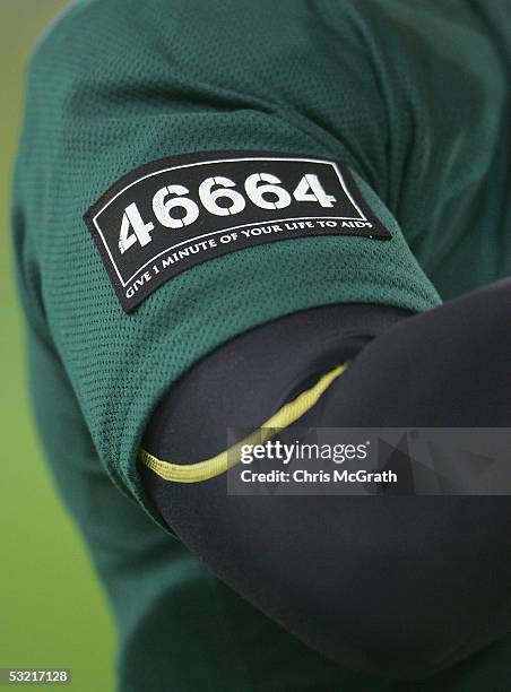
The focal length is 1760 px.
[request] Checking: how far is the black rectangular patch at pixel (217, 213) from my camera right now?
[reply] about 588 millimetres
